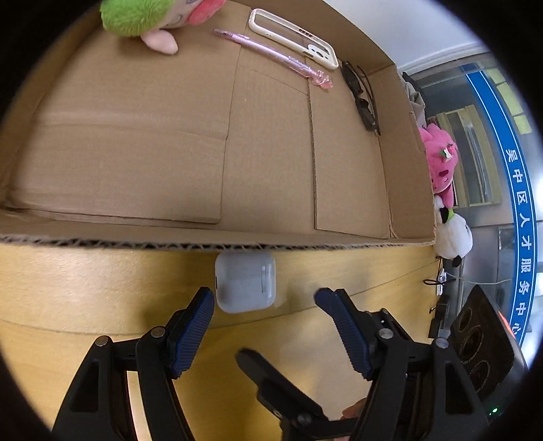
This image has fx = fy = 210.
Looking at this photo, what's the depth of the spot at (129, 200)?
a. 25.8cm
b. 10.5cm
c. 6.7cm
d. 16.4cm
b.
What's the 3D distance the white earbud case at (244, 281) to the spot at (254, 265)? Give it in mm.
12mm.
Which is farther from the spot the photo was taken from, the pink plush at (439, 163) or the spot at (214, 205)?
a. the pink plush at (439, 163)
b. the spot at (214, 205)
a.
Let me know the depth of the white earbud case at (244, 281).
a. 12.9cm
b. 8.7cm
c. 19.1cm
a.
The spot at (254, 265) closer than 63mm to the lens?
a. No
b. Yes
a.
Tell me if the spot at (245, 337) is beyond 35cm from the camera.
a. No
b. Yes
a.
